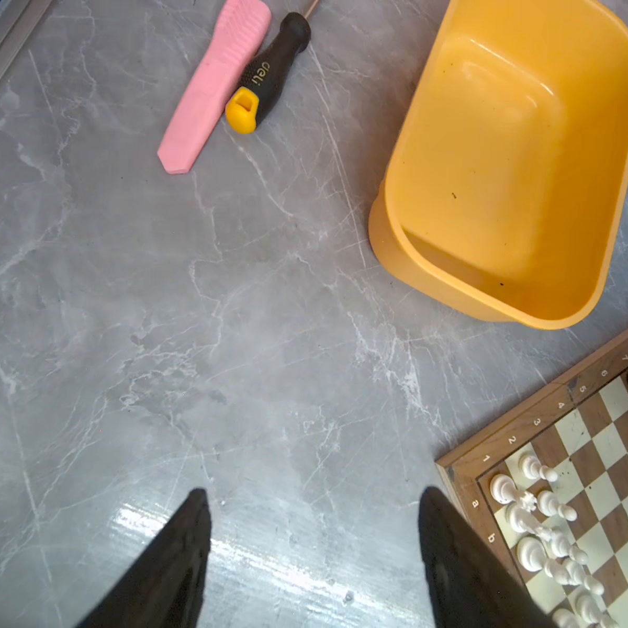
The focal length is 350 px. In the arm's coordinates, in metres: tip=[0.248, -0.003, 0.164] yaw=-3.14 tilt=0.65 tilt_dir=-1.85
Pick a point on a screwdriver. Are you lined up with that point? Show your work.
Screwdriver: at (261, 83)
Spot straight below the gripper: (266, 423)
Error right in the image ~ -0.010 m
Error up in the image ~ 0.216 m
Image right, in the arm's axes = (cos(yaw), sin(yaw)) = (cos(-3.14), sin(-3.14)) = (-1.000, -0.002)
Image up, in the arm's axes = (-sin(yaw), cos(yaw)) = (0.002, -1.000)
Move = error right * image right + error up * image up = -0.010 * (-1.000, -0.002) + 0.216 * (0.002, -1.000) = (0.010, -0.216) m
Target = tip + move = (0.248, -0.003) + (0.010, -0.216) = (0.258, -0.219) m
Distance to move = sqrt(0.010**2 + (-0.216)**2) = 0.216 m
Lined up (within 0.02 m)? 0.216 >= 0.02, so no
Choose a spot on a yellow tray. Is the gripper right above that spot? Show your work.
Yellow tray: at (498, 208)
Spot straight below the gripper: (266, 423)
Error right in the image ~ 0.192 m
Error up in the image ~ 0.160 m
Image right, in the arm's axes = (cos(yaw), sin(yaw)) = (cos(-3.14), sin(-3.14)) = (-1.000, -0.002)
Image up, in the arm's axes = (-sin(yaw), cos(yaw)) = (0.002, -1.000)
Move = error right * image right + error up * image up = 0.192 * (-1.000, -0.002) + 0.160 * (0.002, -1.000) = (-0.192, -0.160) m
Target = tip + move = (0.248, -0.003) + (-0.192, -0.160) = (0.056, -0.163) m
Distance to move = sqrt((-0.192)**2 + (-0.160)**2) = 0.250 m
Lined up (within 0.02 m)? 0.250 >= 0.02, so no
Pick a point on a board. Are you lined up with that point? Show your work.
Board: at (578, 424)
Spot straight below the gripper: (266, 423)
Error right in the image ~ 0.241 m
Error up in the image ~ -0.006 m
Image right, in the arm's axes = (cos(yaw), sin(yaw)) = (cos(-3.14), sin(-3.14)) = (-1.000, -0.002)
Image up, in the arm's axes = (-sin(yaw), cos(yaw)) = (0.002, -1.000)
Move = error right * image right + error up * image up = 0.241 * (-1.000, -0.002) + (-0.006) * (0.002, -1.000) = (-0.241, 0.006) m
Target = tip + move = (0.248, -0.003) + (-0.241, 0.006) = (0.007, 0.003) m
Distance to move = sqrt((-0.241)**2 + 0.006**2) = 0.241 m
Lined up (within 0.02 m)? 0.241 >= 0.02, so no
